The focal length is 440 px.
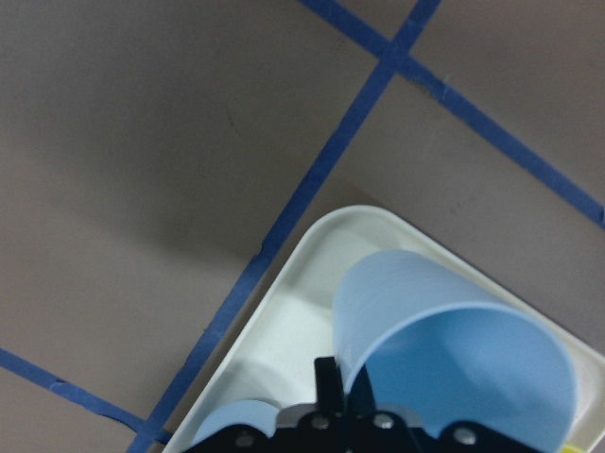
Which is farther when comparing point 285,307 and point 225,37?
point 285,307

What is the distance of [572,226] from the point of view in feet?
0.81

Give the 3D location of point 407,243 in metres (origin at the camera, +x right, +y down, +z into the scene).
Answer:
(0.055, 0.008, 0.235)

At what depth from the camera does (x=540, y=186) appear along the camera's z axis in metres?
0.24

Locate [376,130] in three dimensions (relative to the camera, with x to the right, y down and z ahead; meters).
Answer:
(0.037, -0.050, 0.225)

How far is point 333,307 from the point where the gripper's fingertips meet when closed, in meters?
0.07

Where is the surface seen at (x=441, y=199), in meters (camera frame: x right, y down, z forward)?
(0.074, -0.015, 0.236)

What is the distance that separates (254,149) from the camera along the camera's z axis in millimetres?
221

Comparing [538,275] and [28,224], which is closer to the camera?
[28,224]

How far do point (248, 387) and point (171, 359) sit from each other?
0.04 meters

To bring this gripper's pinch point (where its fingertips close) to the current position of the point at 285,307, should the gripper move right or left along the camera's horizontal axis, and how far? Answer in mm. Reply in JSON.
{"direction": "left", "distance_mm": 23}

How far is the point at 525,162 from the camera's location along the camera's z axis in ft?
0.77

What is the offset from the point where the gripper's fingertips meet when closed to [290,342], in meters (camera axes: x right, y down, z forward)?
(-0.020, 0.005, 0.081)

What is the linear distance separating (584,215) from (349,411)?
19.7 cm

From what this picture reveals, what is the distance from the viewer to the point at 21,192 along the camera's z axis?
0.21m

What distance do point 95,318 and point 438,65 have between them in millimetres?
220

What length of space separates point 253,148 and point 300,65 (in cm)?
4.6

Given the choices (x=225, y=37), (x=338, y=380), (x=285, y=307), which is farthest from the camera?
(x=285, y=307)

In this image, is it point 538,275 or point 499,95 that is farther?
point 538,275

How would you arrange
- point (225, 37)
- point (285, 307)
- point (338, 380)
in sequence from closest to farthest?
point (338, 380) → point (225, 37) → point (285, 307)

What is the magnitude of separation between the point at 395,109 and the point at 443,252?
0.08m

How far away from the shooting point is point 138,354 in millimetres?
238

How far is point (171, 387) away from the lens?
0.799ft

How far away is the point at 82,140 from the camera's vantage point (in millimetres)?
213

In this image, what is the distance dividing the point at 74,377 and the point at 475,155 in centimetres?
24.7

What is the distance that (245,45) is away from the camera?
211 mm

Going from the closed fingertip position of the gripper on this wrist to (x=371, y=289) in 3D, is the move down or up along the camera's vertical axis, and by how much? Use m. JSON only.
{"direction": "up", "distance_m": 0.033}
